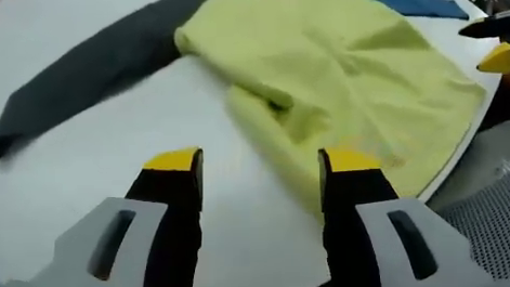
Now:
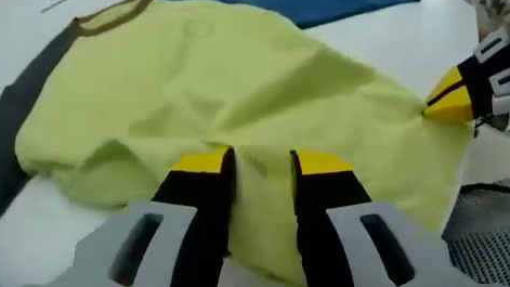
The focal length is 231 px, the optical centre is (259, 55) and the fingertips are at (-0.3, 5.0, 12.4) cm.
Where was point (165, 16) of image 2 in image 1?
out of view
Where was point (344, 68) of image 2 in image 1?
[415, 35]
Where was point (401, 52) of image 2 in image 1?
[450, 43]
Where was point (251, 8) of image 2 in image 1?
out of view
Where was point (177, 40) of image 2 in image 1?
[312, 2]
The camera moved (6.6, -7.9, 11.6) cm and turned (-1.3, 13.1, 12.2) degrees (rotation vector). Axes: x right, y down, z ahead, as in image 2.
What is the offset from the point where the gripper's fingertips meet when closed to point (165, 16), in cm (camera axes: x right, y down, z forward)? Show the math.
Match in image 1: out of view, so can't triangulate
Depth by eye ≈ 25.1 cm
Right of the camera ≈ -11.0 cm
Down from the camera ≈ -4.5 cm
Offset = (right, down, depth) - fingertips = (-11.0, -4.5, 25.1) - (-0.3, 5.0, 12.4) = (-10.7, -9.5, 12.7) cm
Would closing now pinch that exact spot? no
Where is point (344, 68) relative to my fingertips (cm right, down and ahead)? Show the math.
Match in image 1: (415, 35)
Lens distortion: too large to triangulate
Depth by eye ≈ 19.2 cm
Right of the camera ≈ 7.5 cm
Down from the camera ≈ 1.2 cm
Offset = (right, down, depth) - fingertips = (7.5, 1.2, 19.2) - (-0.3, 5.0, 12.4) = (7.8, -3.8, 6.8) cm
Would closing now pinch that exact spot? no
